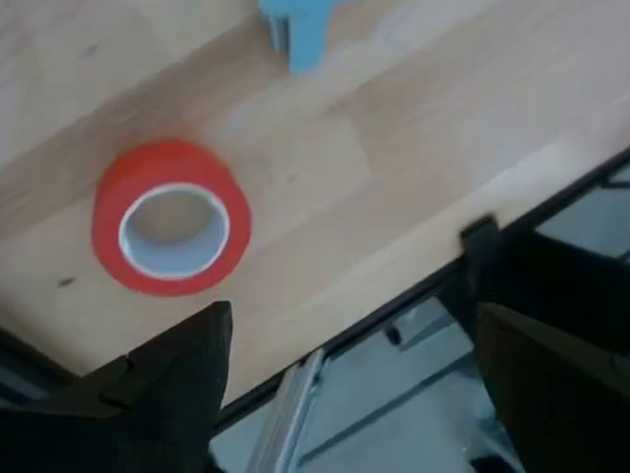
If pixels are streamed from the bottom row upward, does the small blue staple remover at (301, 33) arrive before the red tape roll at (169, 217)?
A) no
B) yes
A) no
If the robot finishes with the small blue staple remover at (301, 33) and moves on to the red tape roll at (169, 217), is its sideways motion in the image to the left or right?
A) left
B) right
A) left
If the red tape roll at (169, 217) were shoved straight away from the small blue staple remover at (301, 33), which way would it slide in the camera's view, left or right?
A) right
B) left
B) left
